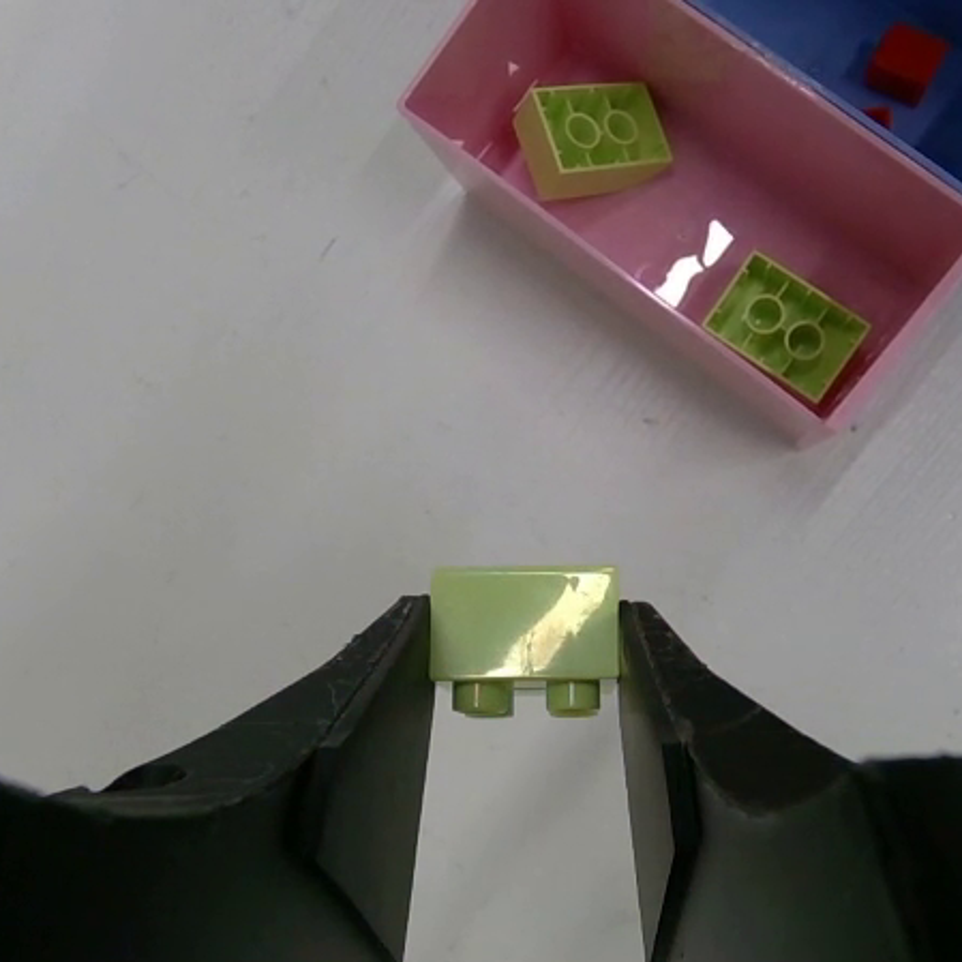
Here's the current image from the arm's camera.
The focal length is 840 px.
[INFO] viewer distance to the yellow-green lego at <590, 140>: 0.295 m
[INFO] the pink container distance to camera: 0.292 m
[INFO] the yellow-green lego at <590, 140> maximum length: 0.051 m
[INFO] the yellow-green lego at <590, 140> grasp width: 0.036 m
